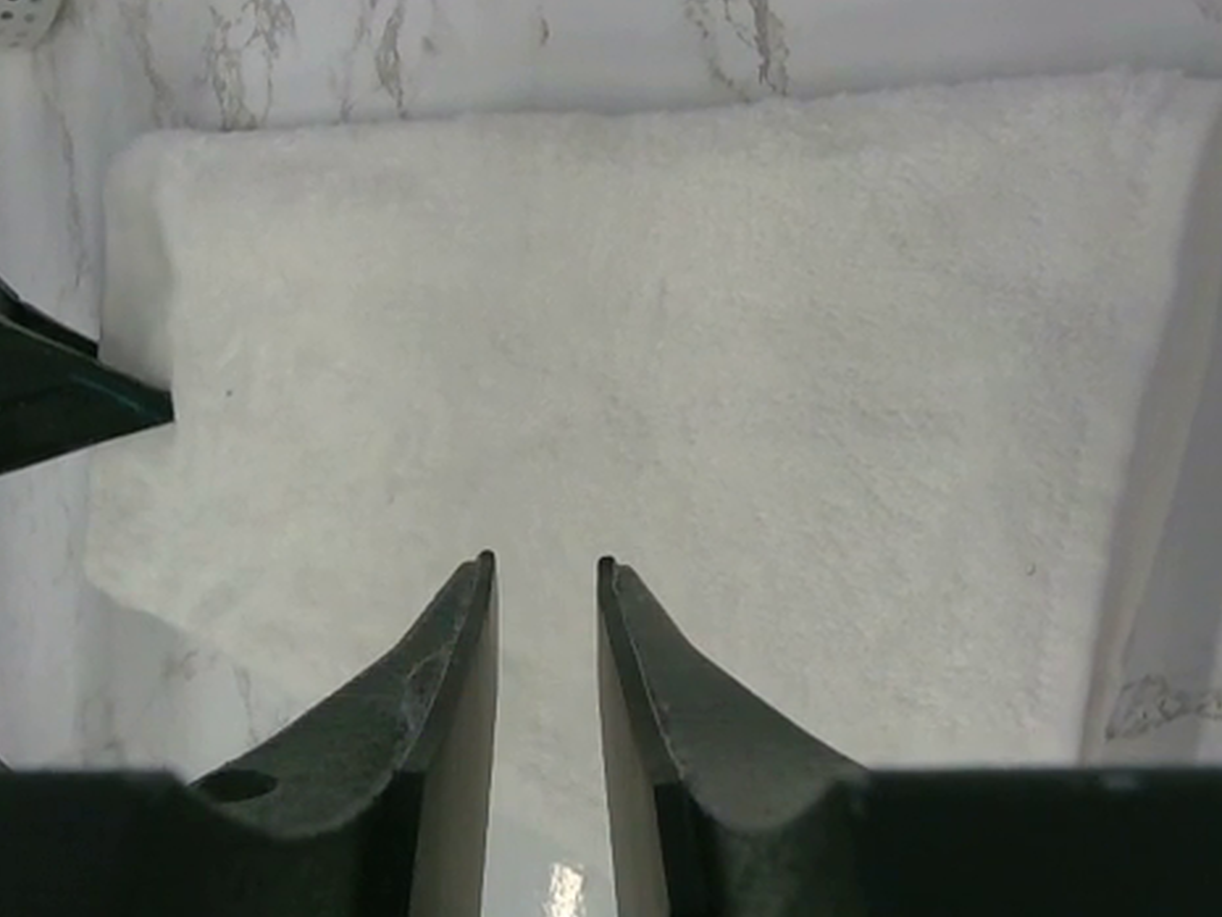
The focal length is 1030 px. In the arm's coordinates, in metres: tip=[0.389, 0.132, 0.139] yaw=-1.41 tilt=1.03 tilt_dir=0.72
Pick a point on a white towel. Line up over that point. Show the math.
White towel: at (844, 363)
Spot straight below the gripper: (856, 520)
Error right in the picture ≈ -0.003 m
Error up in the picture ≈ 0.035 m
Picture right, in the arm's axes = (cos(yaw), sin(yaw)) = (cos(-1.41), sin(-1.41)) = (0.160, -0.987)
Picture up, in the arm's axes = (-sin(yaw), cos(yaw)) = (0.987, 0.160)
Move = error right × picture right + error up × picture up = -0.003 × (0.160, -0.987) + 0.035 × (0.987, 0.160) = (0.034, 0.009) m
Target = tip + move = (0.389, 0.132) + (0.034, 0.009) = (0.423, 0.141) m
Distance to move = √(0.034² + 0.009²) = 0.035 m
Lined up to begin with (within 0.02 m)? 0.035 ≥ 0.02, so no
